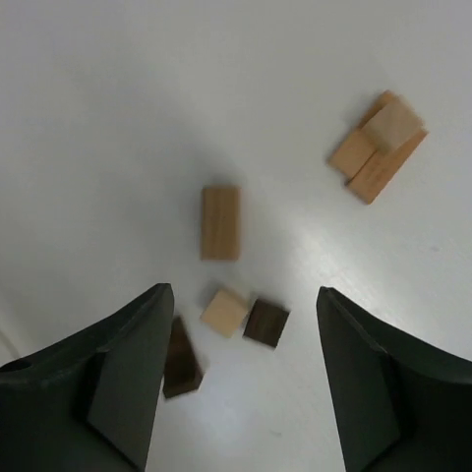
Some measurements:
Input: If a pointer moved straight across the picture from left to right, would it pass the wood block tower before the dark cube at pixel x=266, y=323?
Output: no
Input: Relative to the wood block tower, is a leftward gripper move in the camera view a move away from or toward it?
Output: away from
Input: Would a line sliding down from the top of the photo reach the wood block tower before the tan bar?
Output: yes
